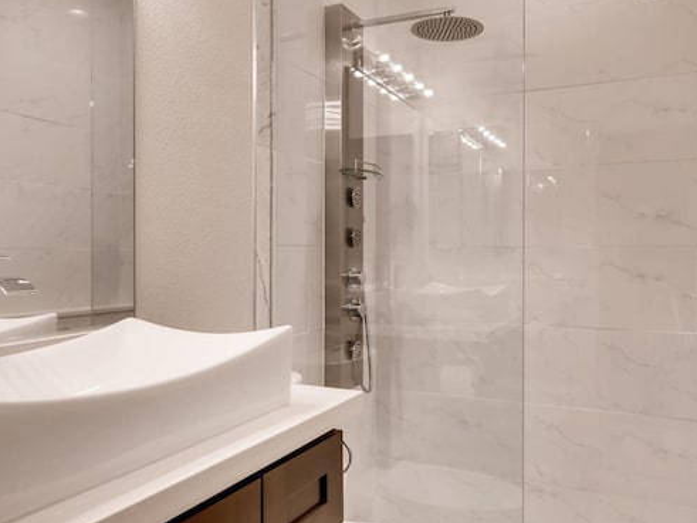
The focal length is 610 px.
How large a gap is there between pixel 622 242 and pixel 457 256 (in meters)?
0.68

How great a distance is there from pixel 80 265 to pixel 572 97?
180cm

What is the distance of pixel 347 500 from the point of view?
209 cm

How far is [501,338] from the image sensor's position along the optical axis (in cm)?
203

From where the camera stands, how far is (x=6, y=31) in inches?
50.6

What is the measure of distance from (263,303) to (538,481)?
1.36 m

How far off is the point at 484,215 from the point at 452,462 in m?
0.82

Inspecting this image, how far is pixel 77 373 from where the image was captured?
3.82ft

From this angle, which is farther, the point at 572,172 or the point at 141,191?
the point at 572,172

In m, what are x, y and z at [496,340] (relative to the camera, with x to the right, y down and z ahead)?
(0.48, 0.26, 2.03)

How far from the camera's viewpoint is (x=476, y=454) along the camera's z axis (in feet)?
6.69

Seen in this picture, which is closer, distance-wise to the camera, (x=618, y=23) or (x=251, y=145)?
(x=251, y=145)

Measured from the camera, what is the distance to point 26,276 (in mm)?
1340

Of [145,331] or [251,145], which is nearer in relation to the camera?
[145,331]

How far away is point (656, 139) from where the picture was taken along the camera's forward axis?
7.28ft

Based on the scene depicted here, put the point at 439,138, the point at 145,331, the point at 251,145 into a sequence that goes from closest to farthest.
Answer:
the point at 145,331
the point at 251,145
the point at 439,138

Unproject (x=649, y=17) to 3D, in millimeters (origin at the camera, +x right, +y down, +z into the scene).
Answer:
(1063, -863, 2211)

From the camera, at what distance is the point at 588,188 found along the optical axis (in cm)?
228

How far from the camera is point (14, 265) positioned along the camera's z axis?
131cm

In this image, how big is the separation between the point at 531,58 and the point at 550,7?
201mm

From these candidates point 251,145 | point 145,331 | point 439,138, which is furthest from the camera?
point 439,138

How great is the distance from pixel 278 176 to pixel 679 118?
144 centimetres

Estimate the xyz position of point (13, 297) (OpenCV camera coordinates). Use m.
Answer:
(-0.73, 0.08, 1.30)
